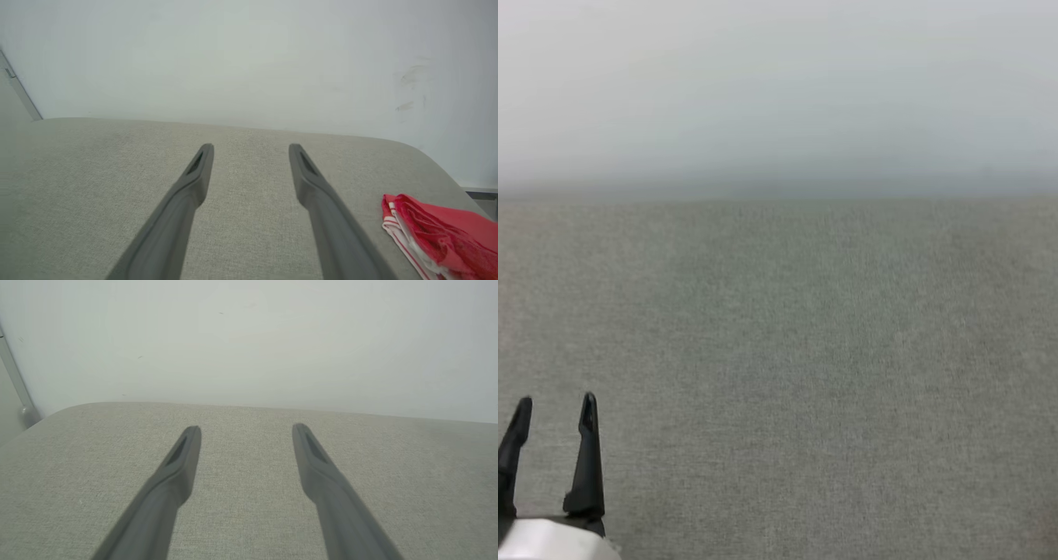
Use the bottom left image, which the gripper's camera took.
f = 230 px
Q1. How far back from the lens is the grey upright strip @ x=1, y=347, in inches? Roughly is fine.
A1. 23 inches

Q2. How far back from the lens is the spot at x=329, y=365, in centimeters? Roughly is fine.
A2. 61 centimeters

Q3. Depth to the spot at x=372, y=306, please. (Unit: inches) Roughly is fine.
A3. 21 inches

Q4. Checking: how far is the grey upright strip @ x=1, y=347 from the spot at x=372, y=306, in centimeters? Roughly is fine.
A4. 94 centimeters

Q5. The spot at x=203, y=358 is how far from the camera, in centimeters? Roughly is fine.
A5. 61 centimeters

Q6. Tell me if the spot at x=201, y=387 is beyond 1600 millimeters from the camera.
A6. Nope

